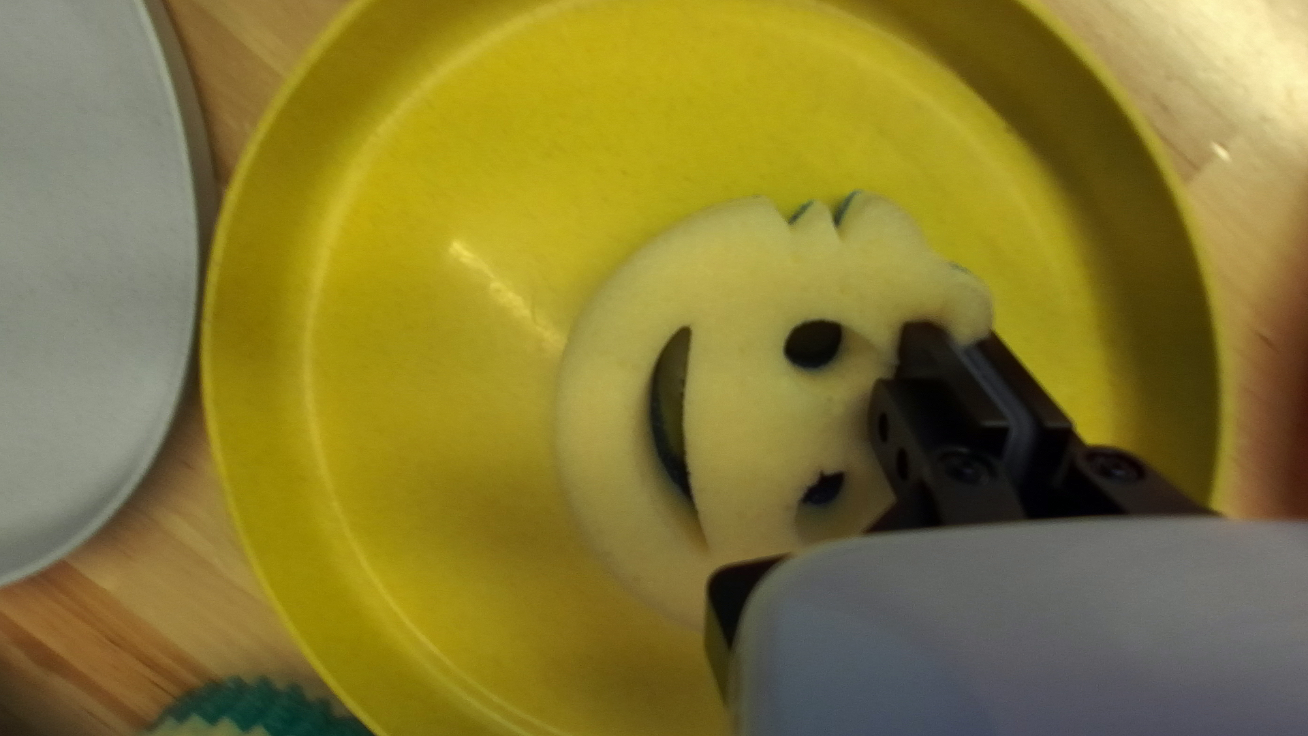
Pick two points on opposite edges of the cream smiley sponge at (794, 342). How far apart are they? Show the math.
Actual span ≈ 10.9 cm
Opposite edges: (597, 553), (911, 218)
Apparent span = √((911 − 597)² + (553 − 218)²) = 459 px
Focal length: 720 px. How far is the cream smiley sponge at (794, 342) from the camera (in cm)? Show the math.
Distance = focal length × actual span ÷ apparent span = 720 × 10.9 ÷ 459 = 17.1 cm
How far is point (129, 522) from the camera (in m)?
0.233
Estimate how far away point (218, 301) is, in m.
0.185
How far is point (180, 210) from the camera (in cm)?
20.2
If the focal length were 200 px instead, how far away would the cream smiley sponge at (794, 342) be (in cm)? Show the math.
Distance = focal length × actual span ÷ apparent span = 200 × 10.9 ÷ 459 = 4.7 cm
